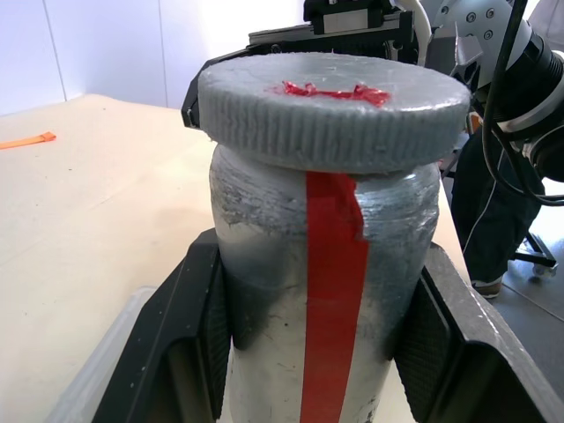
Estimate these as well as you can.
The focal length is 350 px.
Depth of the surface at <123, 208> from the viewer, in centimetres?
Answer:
38.5 centimetres
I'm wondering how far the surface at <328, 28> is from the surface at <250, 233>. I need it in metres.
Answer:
0.106 metres
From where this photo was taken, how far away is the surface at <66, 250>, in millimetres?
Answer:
316 millimetres
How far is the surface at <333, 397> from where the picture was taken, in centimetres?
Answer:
7.6 centimetres
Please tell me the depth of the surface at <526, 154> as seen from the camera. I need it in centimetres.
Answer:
26.9 centimetres
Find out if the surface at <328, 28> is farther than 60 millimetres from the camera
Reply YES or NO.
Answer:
YES
